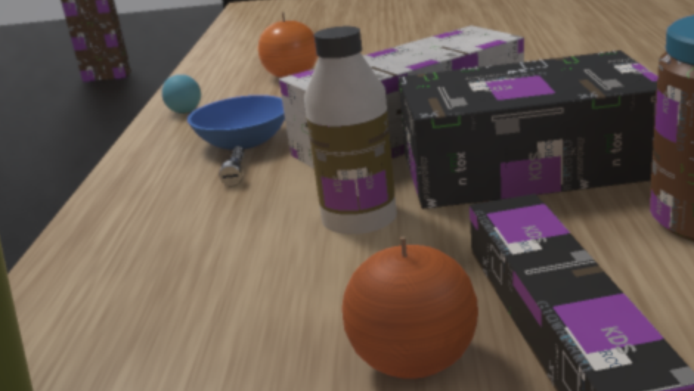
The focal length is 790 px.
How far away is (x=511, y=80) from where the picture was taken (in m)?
0.588

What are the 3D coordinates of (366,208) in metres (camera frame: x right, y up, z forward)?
(0.014, -0.009, 0.535)

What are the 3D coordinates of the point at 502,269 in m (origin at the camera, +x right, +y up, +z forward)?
(0.086, -0.041, 0.432)

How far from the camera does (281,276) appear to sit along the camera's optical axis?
502 millimetres

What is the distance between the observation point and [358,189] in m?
0.528

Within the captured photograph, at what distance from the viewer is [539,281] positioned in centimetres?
39.8

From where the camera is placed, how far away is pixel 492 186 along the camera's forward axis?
1.834 feet

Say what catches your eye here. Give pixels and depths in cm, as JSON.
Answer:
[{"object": "ball", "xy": [180, 93], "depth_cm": 80.1}, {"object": "box", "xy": [586, 335], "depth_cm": 35.3}]

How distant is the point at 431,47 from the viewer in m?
0.689

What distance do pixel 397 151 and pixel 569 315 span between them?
0.307m

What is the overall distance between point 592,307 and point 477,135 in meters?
0.197

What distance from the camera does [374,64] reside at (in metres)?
0.663

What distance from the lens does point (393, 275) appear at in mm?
371

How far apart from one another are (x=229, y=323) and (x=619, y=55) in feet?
1.214
